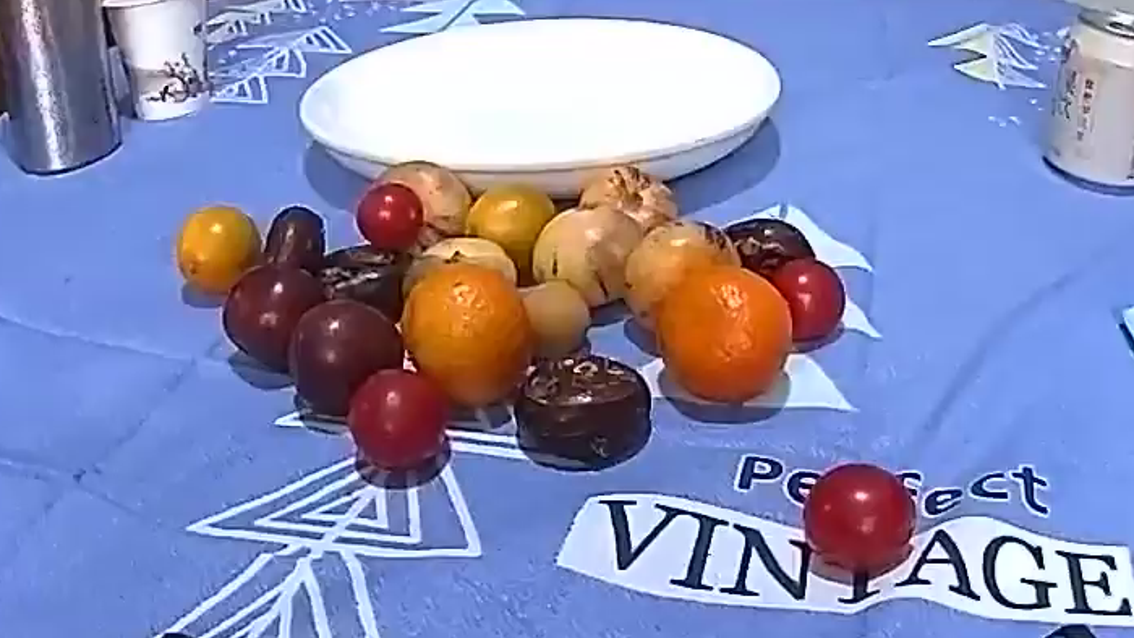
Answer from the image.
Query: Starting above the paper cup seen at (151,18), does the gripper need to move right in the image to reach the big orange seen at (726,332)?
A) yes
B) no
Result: A
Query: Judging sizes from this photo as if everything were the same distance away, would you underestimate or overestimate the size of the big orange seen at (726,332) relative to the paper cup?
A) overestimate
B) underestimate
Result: A
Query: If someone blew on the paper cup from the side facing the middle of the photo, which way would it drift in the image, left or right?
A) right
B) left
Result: B
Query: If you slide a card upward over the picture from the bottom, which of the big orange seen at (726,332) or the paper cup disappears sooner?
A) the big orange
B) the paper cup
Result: A
